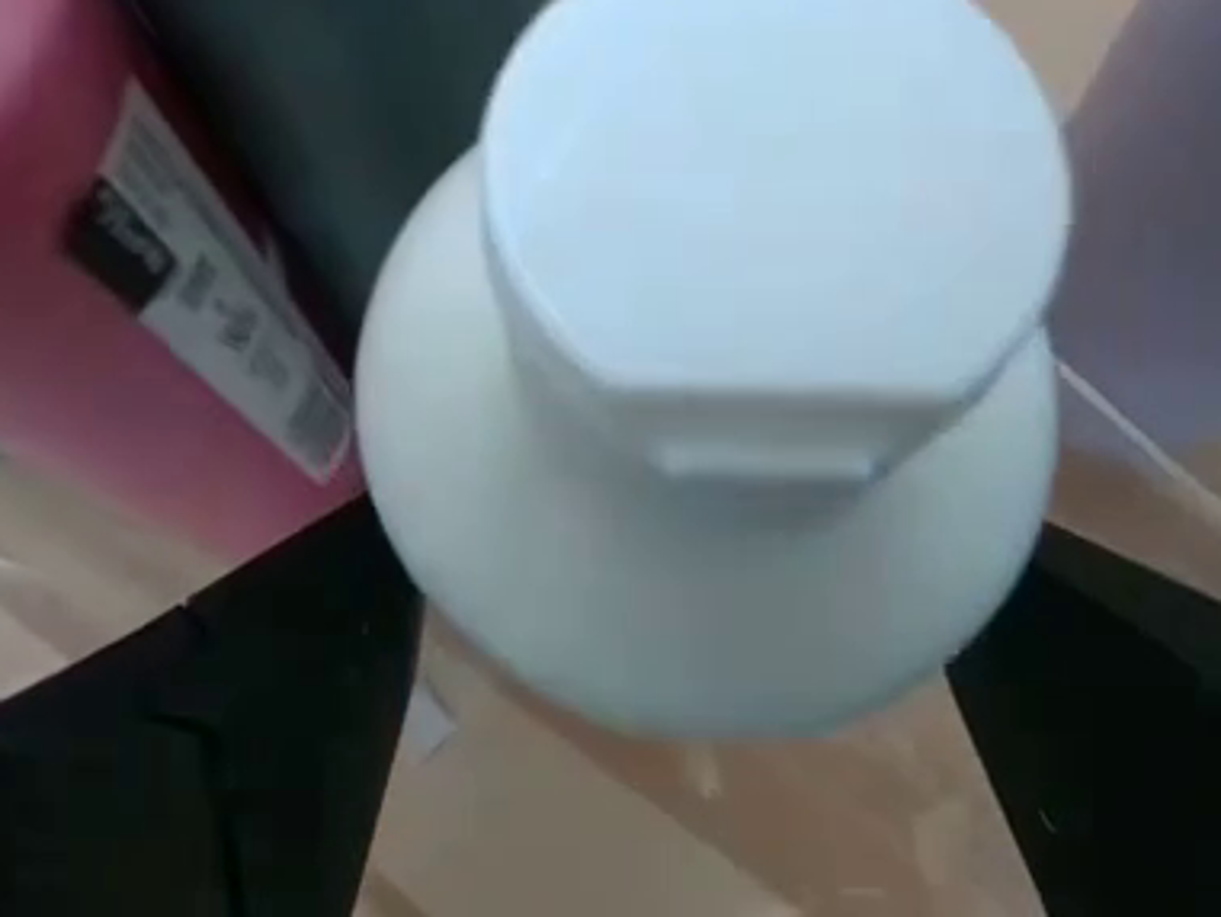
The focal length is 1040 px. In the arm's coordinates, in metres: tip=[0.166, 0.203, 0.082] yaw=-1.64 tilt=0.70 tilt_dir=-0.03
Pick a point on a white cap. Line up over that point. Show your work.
White cap: at (777, 296)
Where the gripper would land: (680, 523)
Error right in the picture ~ 0.001 m
Error up in the picture ~ -0.001 m
Picture right, in the arm's axes = (cos(yaw), sin(yaw)) = (cos(-1.64), sin(-1.64)) = (-0.069, -0.998)
Picture up, in the arm's axes = (-sin(yaw), cos(yaw)) = (0.998, -0.069)
Move = error right * picture right + error up * picture up = 0.001 * (-0.069, -0.998) + (-0.001) * (0.998, -0.069) = (-0.001, -0.001) m
Target = tip + move = (0.166, 0.203) + (-0.001, -0.001) = (0.165, 0.202) m
Distance to move = sqrt((-0.001)**2 + (-0.001)**2) = 0.001 m
Already lined up (within 0.02 m)? 0.001 < 0.02, so yes
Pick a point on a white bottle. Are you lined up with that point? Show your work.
White bottle: at (713, 386)
Where the gripper would land: (680, 523)
Error right in the picture ~ -0.003 m
Error up in the picture ~ -0.005 m (measured parallel to the ground, though from here the point appears above the landing spot)
Picture right, in the arm's axes = (cos(yaw), sin(yaw)) = (cos(-1.64), sin(-1.64)) = (-0.069, -0.998)
Picture up, in the arm's axes = (-sin(yaw), cos(yaw)) = (0.998, -0.069)
Move = error right * picture right + error up * picture up = -0.003 * (-0.069, -0.998) + (-0.005) * (0.998, -0.069) = (-0.005, 0.003) m
Target = tip + move = (0.166, 0.203) + (-0.005, 0.003) = (0.161, 0.206) m
Distance to move = sqrt((-0.005)**2 + 0.003**2) = 0.006 m
Lined up (within 0.02 m)? 0.006 < 0.02, so yes
